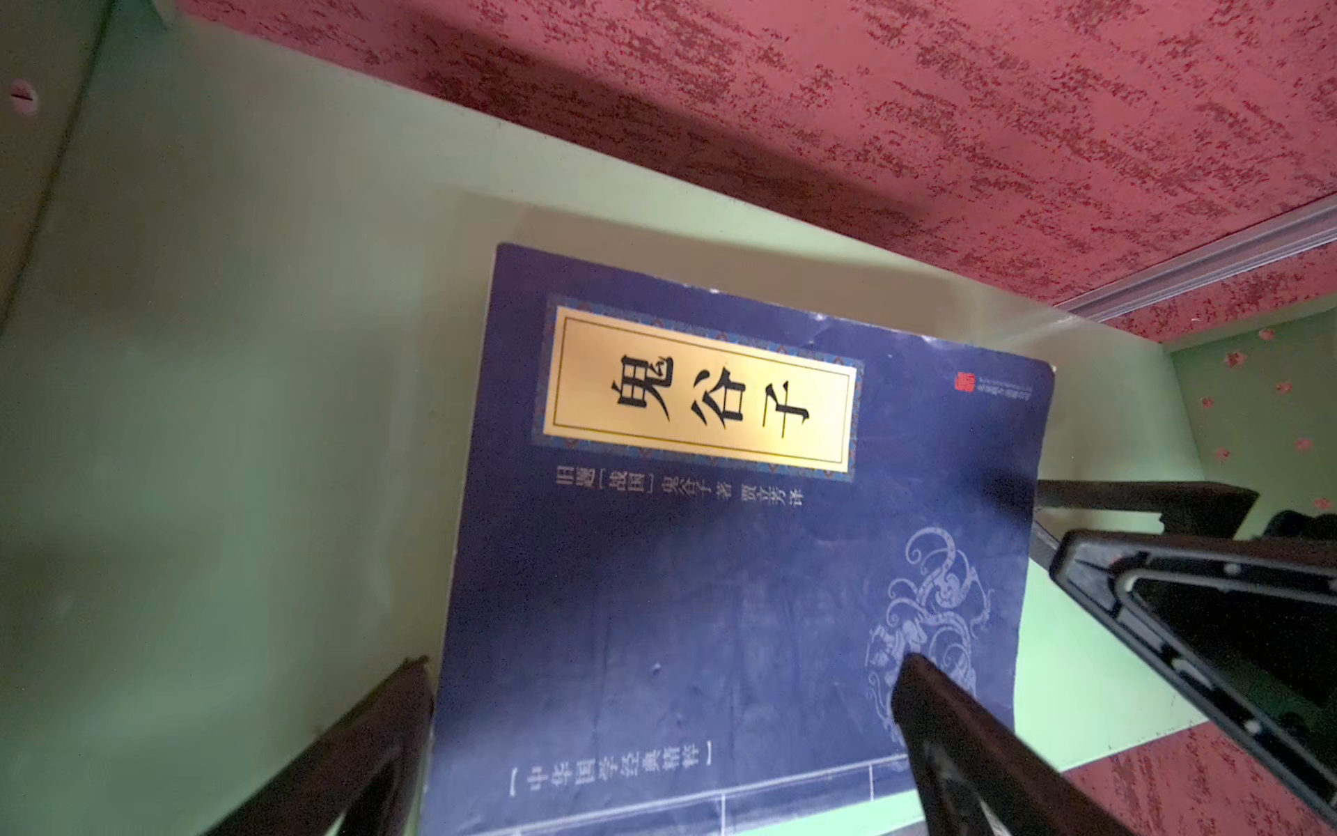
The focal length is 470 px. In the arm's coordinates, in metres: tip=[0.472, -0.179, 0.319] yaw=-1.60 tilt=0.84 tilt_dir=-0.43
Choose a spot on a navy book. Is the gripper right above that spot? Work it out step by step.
Navy book: pixel (749, 489)
Going straight down, the gripper lands at: (631, 673)
Gap right in the image: about 0.031 m
Gap up in the image: about 0.040 m
Image right, in the arm's axes = (cos(yaw), sin(yaw)) = (cos(-1.60), sin(-1.60)) = (-0.029, -1.000)
Image up, in the arm's axes = (-sin(yaw), cos(yaw)) = (1.000, -0.029)
Move = gap right * image right + gap up * image up = 0.031 * (-0.029, -1.000) + 0.040 * (1.000, -0.029) = (0.039, -0.032) m
Target = tip + move = (0.472, -0.179) + (0.039, -0.032) = (0.511, -0.211) m
Distance to move = sqrt(0.039^2 + (-0.032)^2) = 0.050 m
Lined up (within 0.02 m)? 0.050 >= 0.02, so no
